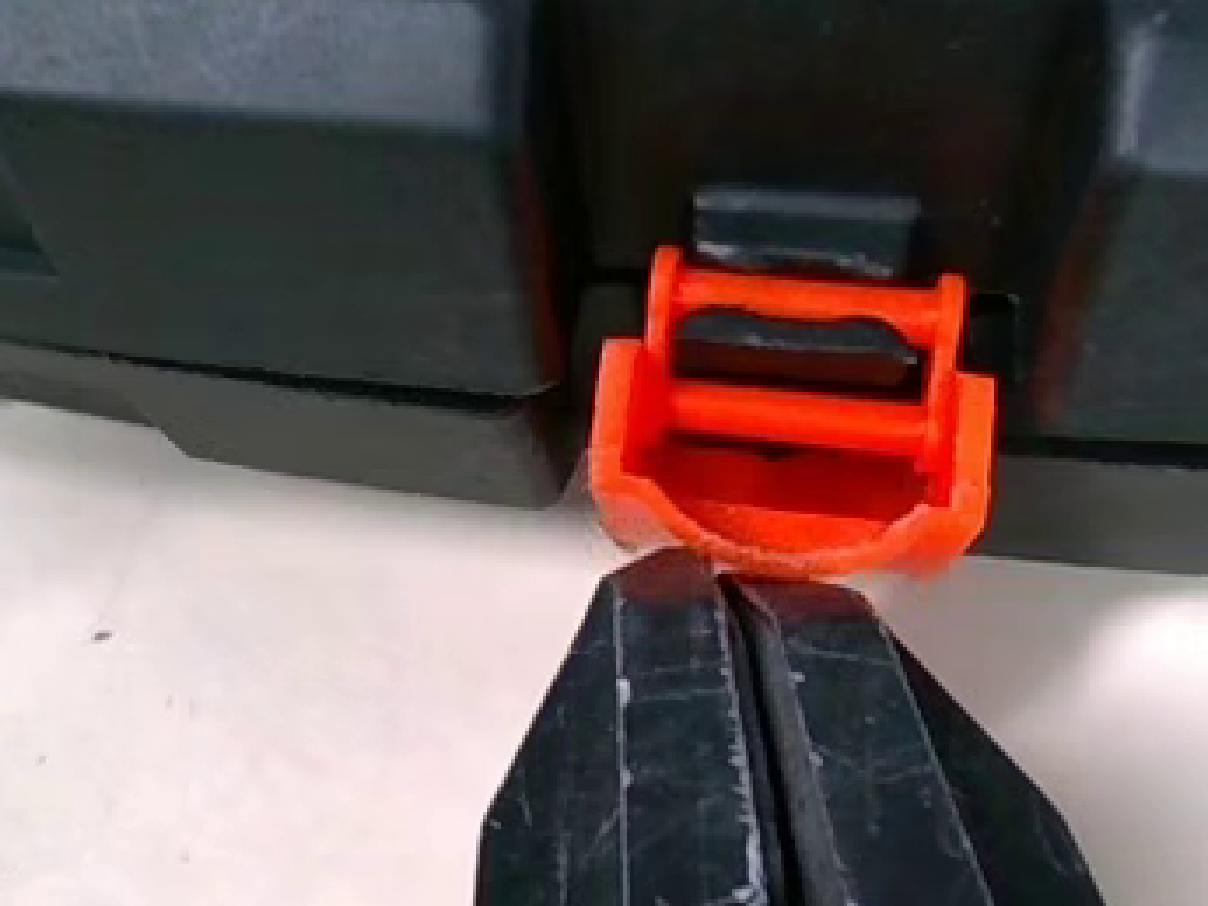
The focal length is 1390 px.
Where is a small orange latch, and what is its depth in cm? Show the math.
Position in the image: (782, 418)
Endpoints: (592, 398), (996, 439)
Span in pixels = √((996 − 592)² + (439 − 398)²) = 406 px
True span ≈ 3.0 cm
Distance from the camera = focal length × true span ÷ span in pixels = 1390 × 3.0 ÷ 406 = 10.3 cm
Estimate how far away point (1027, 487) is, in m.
0.112
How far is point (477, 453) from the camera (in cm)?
12.3
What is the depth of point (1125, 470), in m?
0.107
